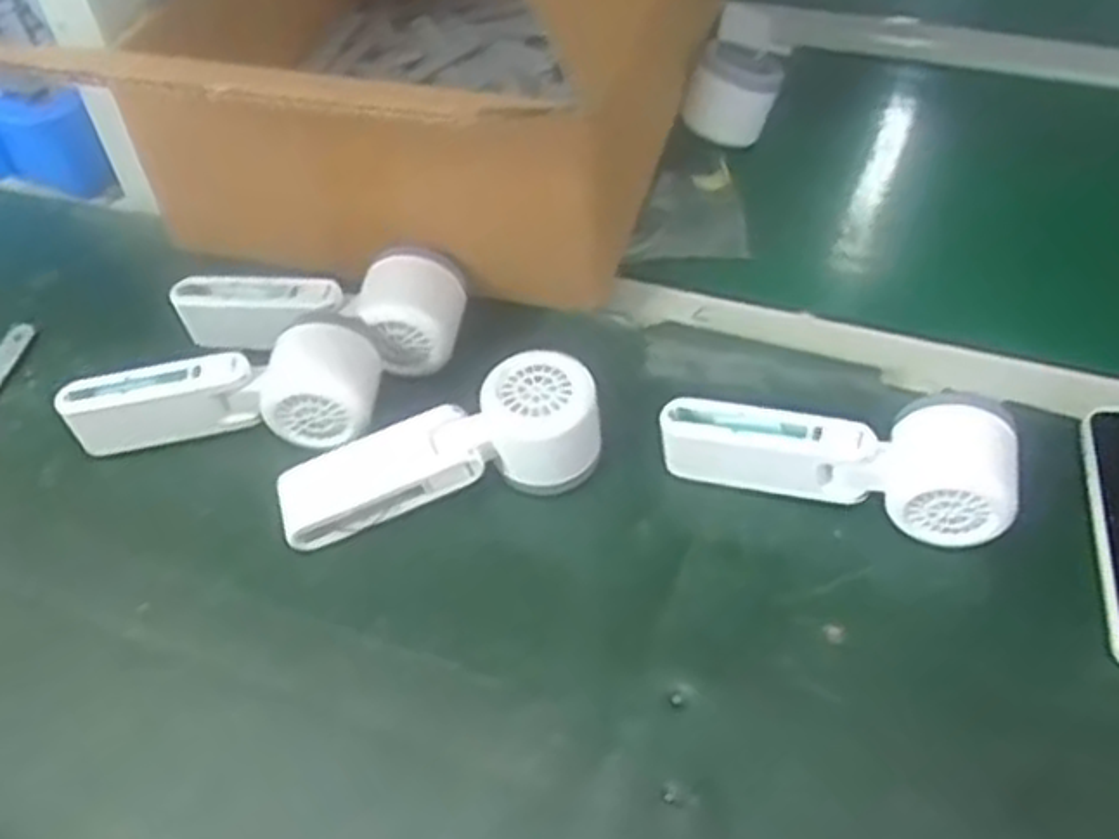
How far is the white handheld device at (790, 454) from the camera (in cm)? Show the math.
Edge pixels: (667, 470), (1020, 476)
Actual size ≈ 17.5 cm
Size in the image = √((1020 - 667)² + (476 - 470)²) = 353 px
Focal length ≈ 1120 px
Depth = focal length · actual size / size in the image = 1120 · 17.5 / 353 = 55.5 cm
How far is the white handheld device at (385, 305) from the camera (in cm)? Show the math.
Edge pixels: (172, 286), (460, 327)
Actual size ≈ 16.6 cm
Size in the image = √((460 - 172)² + (327 - 286)²) = 291 px
Depth = focal length · actual size / size in the image = 1120 · 16.6 / 291 = 63.9 cm
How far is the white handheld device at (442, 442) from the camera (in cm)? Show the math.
Edge pixels: (277, 487), (600, 410)
Actual size ≈ 16.7 cm
Size in the image = √((600 - 277)² + (487 - 410)²) = 332 px
Depth = focal length · actual size / size in the image = 1120 · 16.7 / 332 = 56.3 cm
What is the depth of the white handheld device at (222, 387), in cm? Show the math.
Edge pixels: (55, 396), (380, 383)
Actual size ≈ 17.6 cm
Size in the image = √((380 - 55)² + (396 - 383)²) = 325 px
Depth = focal length · actual size / size in the image = 1120 · 17.6 / 325 = 60.7 cm
